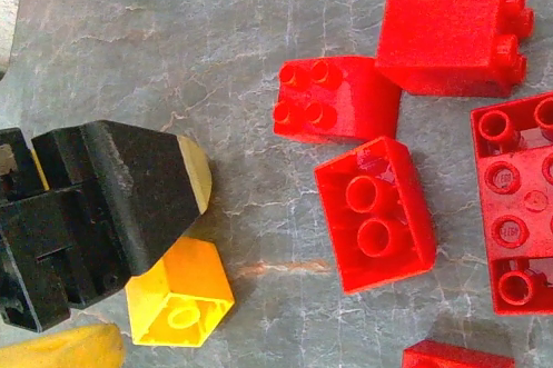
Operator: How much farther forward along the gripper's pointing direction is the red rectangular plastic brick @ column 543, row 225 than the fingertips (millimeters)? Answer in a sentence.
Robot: Counting only the direction the gripper points, the red rectangular plastic brick @ column 543, row 225 is ahead of the jaw tips by 36 mm.
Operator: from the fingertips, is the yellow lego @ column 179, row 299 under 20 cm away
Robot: Yes.
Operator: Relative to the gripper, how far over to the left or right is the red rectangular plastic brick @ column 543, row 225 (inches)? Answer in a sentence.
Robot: The sideways correction needed to align the end effector with the red rectangular plastic brick @ column 543, row 225 is 2 in to the right.
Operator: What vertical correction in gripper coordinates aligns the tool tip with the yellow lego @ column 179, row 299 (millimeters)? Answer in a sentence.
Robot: For the arm to point straight at the yellow lego @ column 179, row 299, its up/down shift in the gripper's own frame is 49 mm down.
